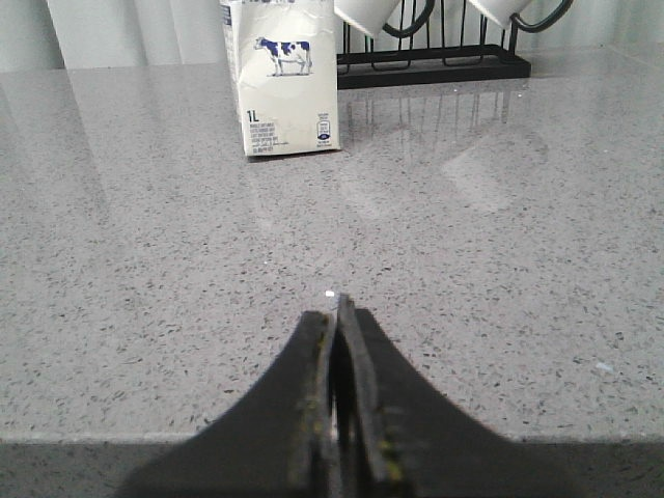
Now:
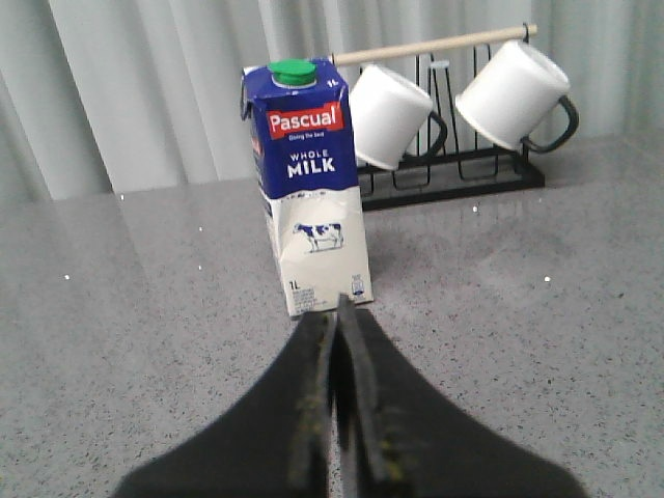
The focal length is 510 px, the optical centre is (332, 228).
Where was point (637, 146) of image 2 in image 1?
[626, 53]
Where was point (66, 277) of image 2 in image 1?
[0, 125]
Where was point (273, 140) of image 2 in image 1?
out of view
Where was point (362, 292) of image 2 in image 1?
[328, 136]
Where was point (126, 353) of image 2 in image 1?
[56, 181]
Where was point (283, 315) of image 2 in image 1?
[239, 159]
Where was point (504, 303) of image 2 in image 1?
[482, 154]
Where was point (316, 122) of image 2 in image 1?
out of view
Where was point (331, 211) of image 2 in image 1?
[300, 24]
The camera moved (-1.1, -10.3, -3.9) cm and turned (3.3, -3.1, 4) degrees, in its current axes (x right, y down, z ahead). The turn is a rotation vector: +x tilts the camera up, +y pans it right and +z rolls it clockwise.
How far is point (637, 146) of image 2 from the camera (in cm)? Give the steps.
In image 1: (626, 53)
Lens distortion: small
With the camera's turn undone = (626, 53) rotated by (-3.3, 3.1, -4) degrees = (645, 59)
Shift in y = 59 − 146 = -87 px
Pixels from centre = 59 − 228 = -169 px
Depth = (focal length × move down − pixels from centre × move ahead) ÷ shift = (510 × (-10.3) − (-169) × (-3.9)) ÷ (-87) = (-5253 − 659.1) ÷ (-87) = -5912.1 ÷ (-87) = 68.0 cm
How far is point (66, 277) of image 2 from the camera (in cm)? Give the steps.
In image 1: (0, 125)
Lens distortion: small
With the camera's turn undone = (0, 125) rotated by (-3.3, 3.1, -4) degrees = (36, 180)
Shift in y = 180 − 277 = -97 px
Pixels from centre = 180 − 228 = -48 px
Depth = (focal length × move down − pixels from centre × move ahead) ÷ shift = (510 × (-10.3) − (-48) × (-3.9)) ÷ (-97) = (-5253 − 187.2) ÷ (-97) = -5440.2 ÷ (-97) = 56.1 cm
